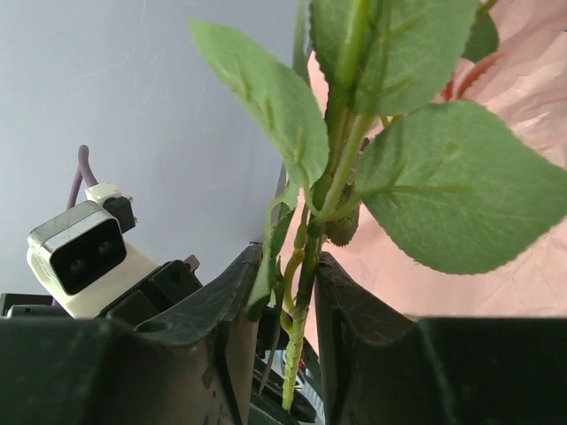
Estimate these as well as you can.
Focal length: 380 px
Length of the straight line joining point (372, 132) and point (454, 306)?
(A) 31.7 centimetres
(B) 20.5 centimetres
(A)
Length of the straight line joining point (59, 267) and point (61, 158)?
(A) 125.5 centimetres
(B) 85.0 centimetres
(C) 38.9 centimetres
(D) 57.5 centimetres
(D)
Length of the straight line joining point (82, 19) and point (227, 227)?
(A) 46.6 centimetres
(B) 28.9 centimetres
(A)
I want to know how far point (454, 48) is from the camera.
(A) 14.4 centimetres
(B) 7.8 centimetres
(B)
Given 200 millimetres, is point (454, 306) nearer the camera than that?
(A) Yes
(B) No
(B)
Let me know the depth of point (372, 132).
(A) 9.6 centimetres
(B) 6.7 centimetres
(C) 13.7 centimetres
(A)
